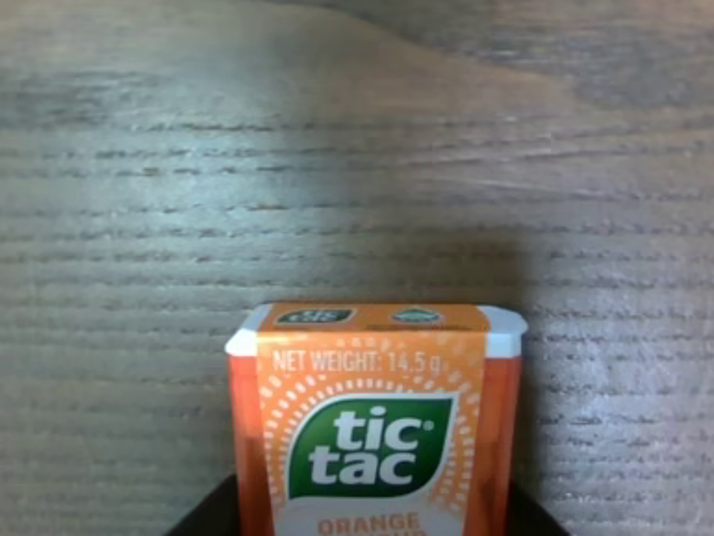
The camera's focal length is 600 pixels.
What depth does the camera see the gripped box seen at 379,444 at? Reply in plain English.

In camera coordinates, the gripped box seen at 379,444 has a depth of 7.5 cm.

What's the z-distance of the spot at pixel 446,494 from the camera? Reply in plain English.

The distance from the camera to the spot at pixel 446,494 is 7.6 cm.

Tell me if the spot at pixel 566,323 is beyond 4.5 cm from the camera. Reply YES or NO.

YES

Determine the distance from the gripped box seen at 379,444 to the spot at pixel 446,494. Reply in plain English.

The vector from the gripped box seen at 379,444 to the spot at pixel 446,494 has a length of 1.1 cm.

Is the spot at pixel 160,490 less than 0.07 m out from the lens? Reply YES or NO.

NO

